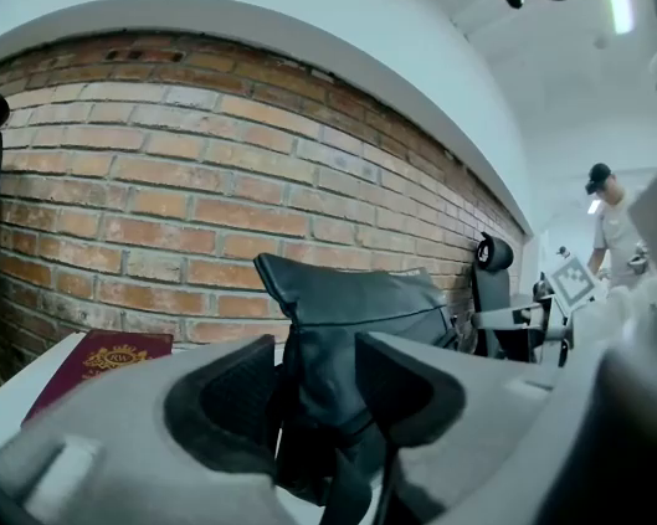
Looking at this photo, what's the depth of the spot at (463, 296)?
80.2 cm
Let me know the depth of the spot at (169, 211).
26.8 cm
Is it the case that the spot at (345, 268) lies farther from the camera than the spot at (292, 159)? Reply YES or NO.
YES
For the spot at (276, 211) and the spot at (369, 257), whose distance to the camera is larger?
the spot at (369, 257)
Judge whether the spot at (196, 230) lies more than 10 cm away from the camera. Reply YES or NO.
YES
